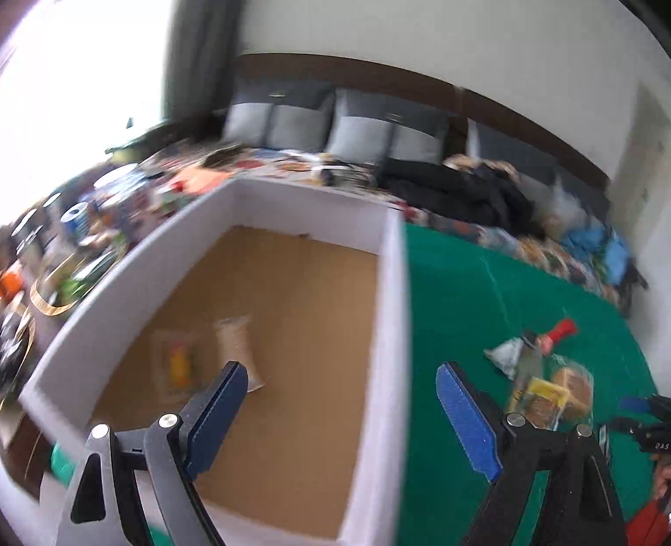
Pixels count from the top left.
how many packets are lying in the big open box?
There are two packets in the box.

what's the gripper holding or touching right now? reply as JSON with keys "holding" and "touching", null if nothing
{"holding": null, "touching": null}

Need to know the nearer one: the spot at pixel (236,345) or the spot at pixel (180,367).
spot at pixel (180,367)

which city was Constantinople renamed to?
Constantinople became Istanbul.

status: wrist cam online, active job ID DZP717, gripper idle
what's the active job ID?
It's DZP717.

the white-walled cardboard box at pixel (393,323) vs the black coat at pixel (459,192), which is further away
black coat

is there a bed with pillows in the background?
Yes, there is.

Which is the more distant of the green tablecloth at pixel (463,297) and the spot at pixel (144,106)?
spot at pixel (144,106)

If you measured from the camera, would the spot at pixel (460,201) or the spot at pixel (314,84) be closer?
spot at pixel (460,201)

